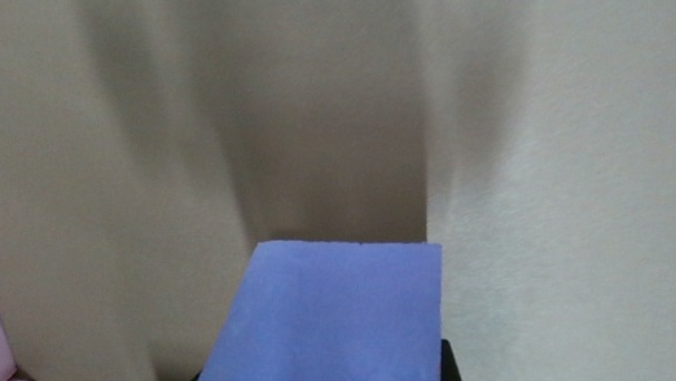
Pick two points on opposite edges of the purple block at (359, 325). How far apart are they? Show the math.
Real size ≈ 5.7 cm
Edges: (225, 323), (439, 327)
Apparent size = sqrt((439 - 225)^2 + (327 - 323)^2) = 214 px
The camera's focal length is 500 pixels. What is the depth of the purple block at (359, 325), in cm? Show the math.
Distance = focal length * real size / apparent size = 500 * 5.7 / 214 = 13.3 cm
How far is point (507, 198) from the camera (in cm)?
18.1
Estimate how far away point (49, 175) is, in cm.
19.7
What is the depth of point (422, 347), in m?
0.125
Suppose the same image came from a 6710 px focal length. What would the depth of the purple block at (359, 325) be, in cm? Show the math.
Distance = focal length * real size / apparent size = 6710 * 5.7 / 214 = 178.7 cm
